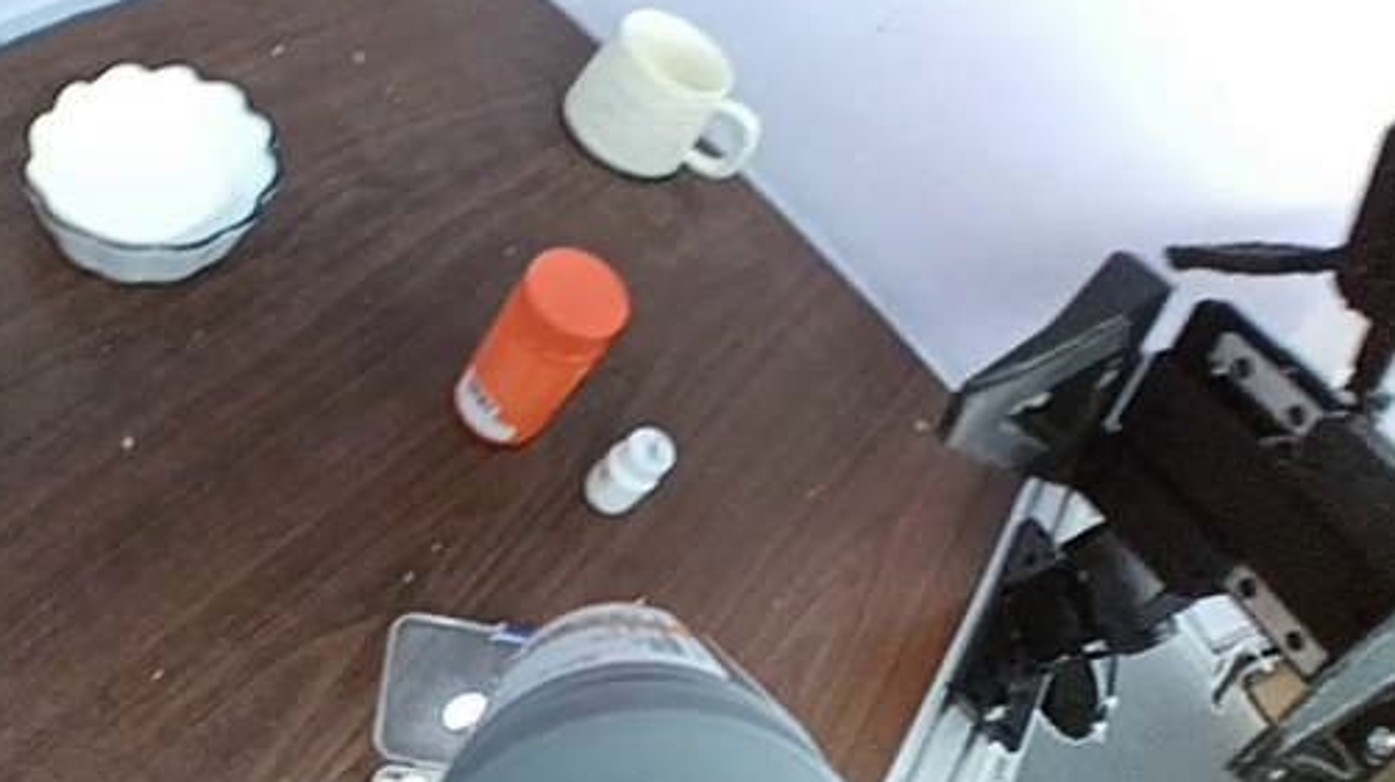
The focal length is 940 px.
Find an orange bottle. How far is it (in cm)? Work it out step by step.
Location: (563, 313)
Edges: (500, 317), (581, 380)
Span in the image = sqrt((581 - 500)^2 + (380 - 317)^2) = 103 px
Physical span ≈ 5.0 cm
Depth = focal length * physical span / span in the image = 940 * 5.0 / 103 = 45.6 cm
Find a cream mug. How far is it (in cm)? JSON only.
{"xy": [639, 109], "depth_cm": 61.5}
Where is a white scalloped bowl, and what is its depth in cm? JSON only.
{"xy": [148, 179], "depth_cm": 45.4}
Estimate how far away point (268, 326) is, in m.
0.465
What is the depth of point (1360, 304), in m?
0.166
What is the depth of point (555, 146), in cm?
64.1
